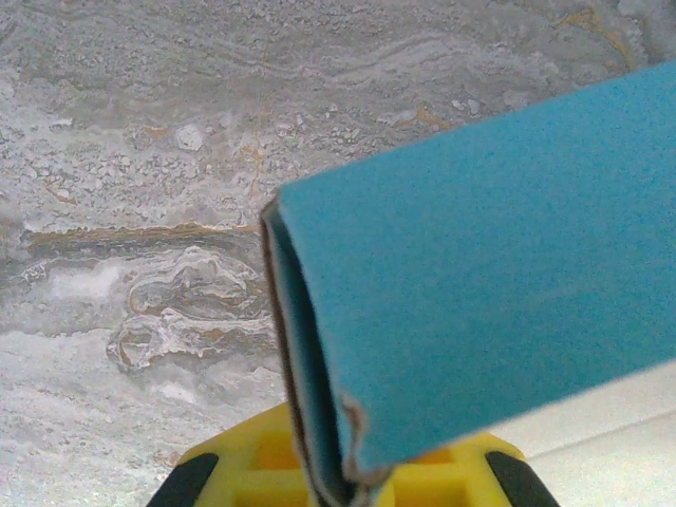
Tell me how far into the scene the surface at x=264, y=296 sits, measured from the camera. (Unit: centimeters)
Answer:
17.8
Work out how far the surface at x=252, y=190 is from the camera's viewpoint. (Unit: centimeters)
Answer:
16.7
In this picture, how far from the camera is the surface at x=391, y=93, in centimeters?
Answer:
15.5
